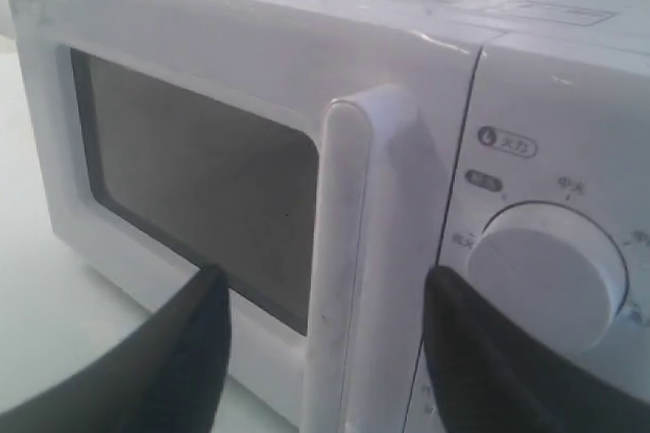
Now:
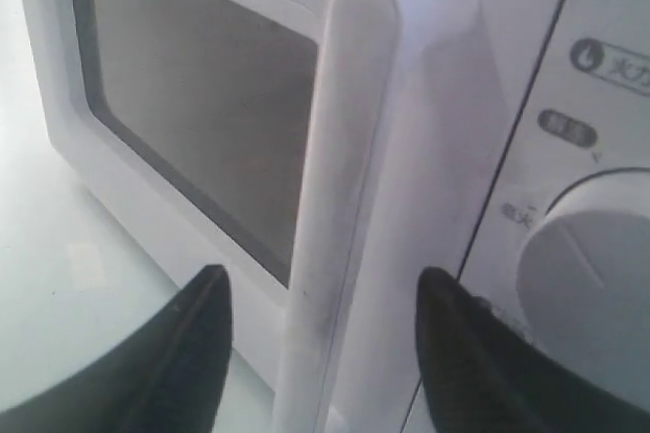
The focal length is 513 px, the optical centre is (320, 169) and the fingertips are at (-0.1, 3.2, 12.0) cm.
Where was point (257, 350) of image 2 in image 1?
[275, 392]
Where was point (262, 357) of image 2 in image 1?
[280, 397]
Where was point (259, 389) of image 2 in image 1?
[279, 427]
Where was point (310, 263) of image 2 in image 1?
[325, 292]
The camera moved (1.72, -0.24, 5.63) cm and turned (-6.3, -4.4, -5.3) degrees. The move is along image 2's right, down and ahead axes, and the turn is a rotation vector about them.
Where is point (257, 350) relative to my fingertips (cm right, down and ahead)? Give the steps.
Match in image 1: (275, 392)
Lens distortion: small
With the camera's turn undone = (275, 392) rotated by (6.3, 4.4, 5.3) degrees = (299, 324)
Disparity in x = 299 - 257 = 42 px
Pixels from centre = 299 - 320 = -21 px
Depth = (focal length × move right - pixels from centre × move ahead) / disparity = (513 × 1.72 - (-21) × 5.63) / 42 = (882.36 - (-118.23)) / 42 = 1000.59 / 42 = 23.8 cm
Right of the camera = (x - centre x) × depth / focal length = (257 - 320) × 23.8 / 513 = -2.9 cm
Down from the camera = (y - centre y) × depth / focal length = (350 - 169) × 23.8 / 513 = 8.4 cm
From the fingertips = (right, down, depth) - fingertips = (-2.9, 8.4, 23.8) - (-0.1, 3.2, 12.0) = (-2.8, 5.2, 11.8) cm
Between the fingers? no
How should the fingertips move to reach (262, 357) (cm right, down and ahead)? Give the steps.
Match in image 1: (280, 397)
Lens distortion: small
With the camera's turn undone = (280, 397) rotated by (6.3, 4.4, 5.3) degrees = (303, 329)
Disparity in x = 303 - 262 = 41 px
Pixels from centre = 303 - 320 = -17 px
Depth = (focal length × move right - pixels from centre × move ahead) / disparity = (513 × 1.72 - (-17) × 5.63) / 41 = (882.36 - (-95.71)) / 41 = 978.07 / 41 = 23.9 cm
Right of the camera = (x - centre x) × depth / focal length = (262 - 320) × 23.9 / 513 = -2.7 cm
Down from the camera = (y - centre y) × depth / focal length = (357 - 169) × 23.9 / 513 = 8.8 cm
From the fingertips = (right, down, depth) - fingertips = (-2.7, 8.8, 23.9) - (-0.1, 3.2, 12.0) = (-2.6, 5.6, 11.9) cm
Between the fingers? no
